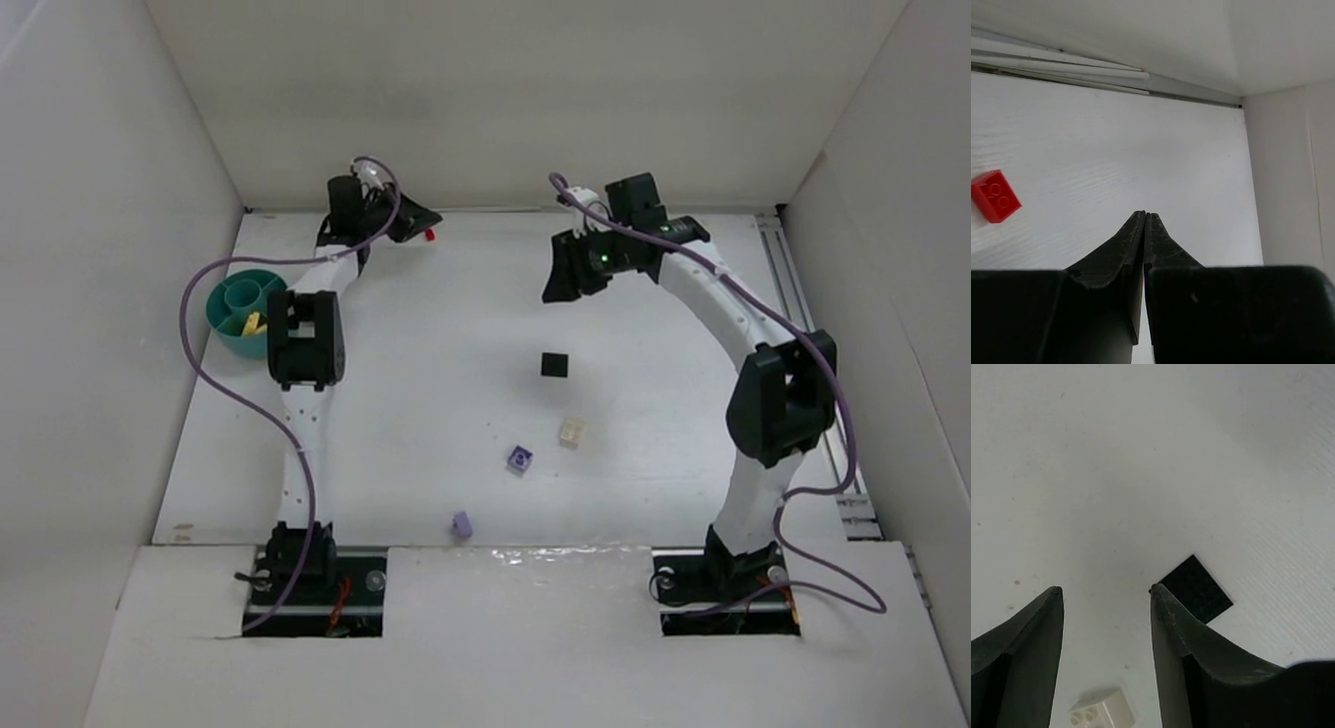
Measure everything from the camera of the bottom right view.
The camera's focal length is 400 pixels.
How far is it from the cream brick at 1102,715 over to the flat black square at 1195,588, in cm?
The Euclidean distance from the cream brick at 1102,715 to the flat black square at 1195,588 measures 13.3cm.

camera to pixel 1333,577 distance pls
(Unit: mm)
In camera coordinates, pixel 1333,577 has a depth of 276mm.

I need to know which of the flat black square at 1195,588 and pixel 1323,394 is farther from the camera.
Checking the flat black square at 1195,588 against pixel 1323,394, the farther from the camera turns out to be the flat black square at 1195,588.

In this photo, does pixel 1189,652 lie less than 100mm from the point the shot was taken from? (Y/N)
Y.

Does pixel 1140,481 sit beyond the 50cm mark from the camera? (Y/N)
N.

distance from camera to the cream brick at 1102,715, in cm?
From the viewpoint of this photo, the cream brick at 1102,715 is 32.6cm away.

